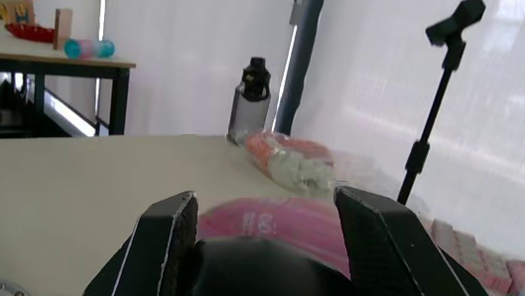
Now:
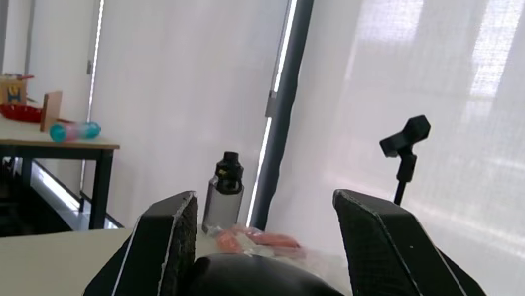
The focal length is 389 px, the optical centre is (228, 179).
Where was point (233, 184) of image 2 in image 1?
[260, 90]
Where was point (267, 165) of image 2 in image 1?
[292, 76]
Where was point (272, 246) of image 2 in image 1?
[301, 150]
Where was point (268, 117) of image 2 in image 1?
[293, 25]
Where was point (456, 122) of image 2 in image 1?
[504, 17]
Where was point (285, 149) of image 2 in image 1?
[311, 59]
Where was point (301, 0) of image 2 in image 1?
out of view
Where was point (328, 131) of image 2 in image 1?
[359, 37]
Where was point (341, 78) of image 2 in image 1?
out of view
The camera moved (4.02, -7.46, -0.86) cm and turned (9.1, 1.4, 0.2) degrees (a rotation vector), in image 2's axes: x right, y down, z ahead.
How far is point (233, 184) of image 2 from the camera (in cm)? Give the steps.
Same point in image 1: (260, 90)
Lens distortion: small
Without the rotation = (260, 90) rotated by (-9.1, -1.4, -0.2) degrees = (250, 153)
Shift in y = 153 - 184 = -31 px
Pixels from centre = 153 - 179 = -26 px
Depth = (focal length * move down - pixels from centre * move ahead) / shift = (389 * (-7.46) - (-26) * (-0.86)) / (-31) = (-2901.94 - 22.36) / (-31) = -2924.3 / (-31) = 94.3 cm
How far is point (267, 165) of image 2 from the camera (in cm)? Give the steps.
Same point in image 1: (292, 76)
Lens distortion: small
Without the rotation = (292, 76) rotated by (-9.1, -1.4, -0.2) degrees = (280, 140)
Shift in y = 140 - 165 = -25 px
Pixels from centre = 140 - 179 = -39 px
Depth = (focal length * move down - pixels from centre * move ahead) / shift = (389 * (-7.46) - (-39) * (-0.86)) / (-25) = (-2901.94 - 33.54) / (-25) = -2935.48 / (-25) = 117.4 cm
